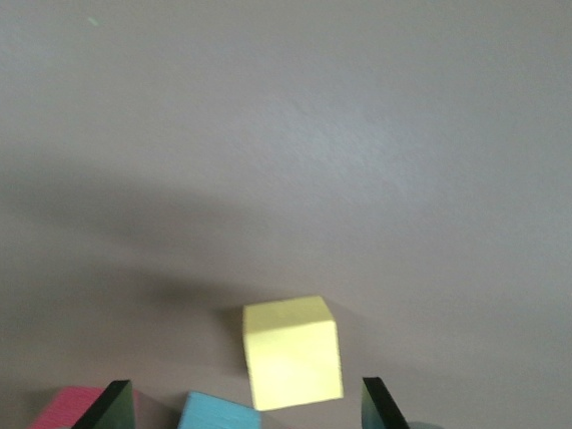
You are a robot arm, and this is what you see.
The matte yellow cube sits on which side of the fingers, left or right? right
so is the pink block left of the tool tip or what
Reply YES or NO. YES
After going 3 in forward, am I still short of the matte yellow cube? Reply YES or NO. YES
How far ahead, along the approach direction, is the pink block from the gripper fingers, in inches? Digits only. 5.0
